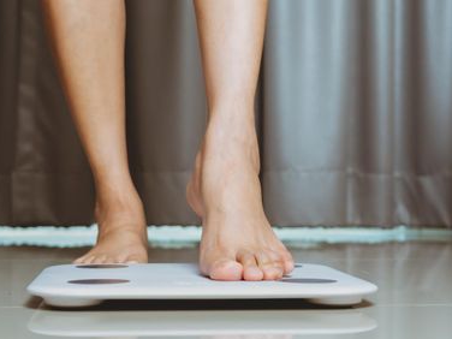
Query: Tell me the actual length of the scale platform. (in inches)
Result: Around 11.6 inches long.
Query: For this image, determine the depth of the scale platform. (in inches)
Result: 42.8 inches.
